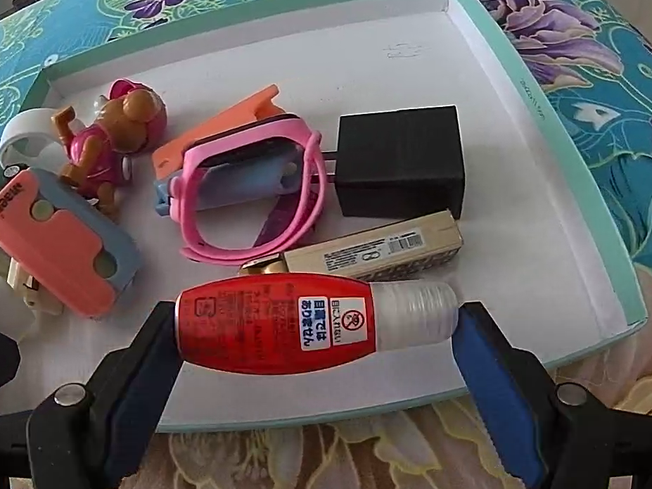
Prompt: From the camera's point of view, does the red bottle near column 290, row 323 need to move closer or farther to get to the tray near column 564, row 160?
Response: farther

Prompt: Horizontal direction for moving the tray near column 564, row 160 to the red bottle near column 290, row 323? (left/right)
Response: left

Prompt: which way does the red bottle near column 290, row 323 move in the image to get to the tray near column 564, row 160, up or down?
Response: up

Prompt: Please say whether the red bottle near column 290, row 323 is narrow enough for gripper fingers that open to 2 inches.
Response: Yep.

